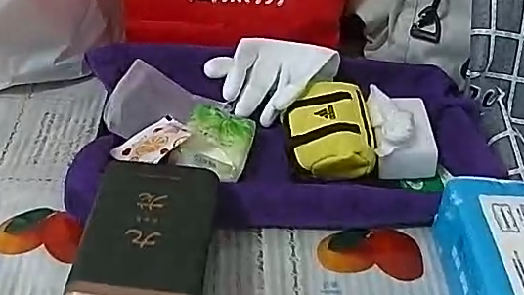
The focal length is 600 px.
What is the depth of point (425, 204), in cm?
45.5
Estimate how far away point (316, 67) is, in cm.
53.8
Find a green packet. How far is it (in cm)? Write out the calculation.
Position in the image: (217, 147)
Opposite edges: (190, 132), (248, 155)
Span in pixels = sqrt((248 - 190)^2 + (155 - 132)^2) = 62 px
Actual span: about 5.0 cm
Depth = focal length * actual span / span in pixels = 600 * 5.0 / 62 = 48.4 cm
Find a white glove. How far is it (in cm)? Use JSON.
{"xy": [266, 71], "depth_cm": 54.6}
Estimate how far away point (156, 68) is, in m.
0.538
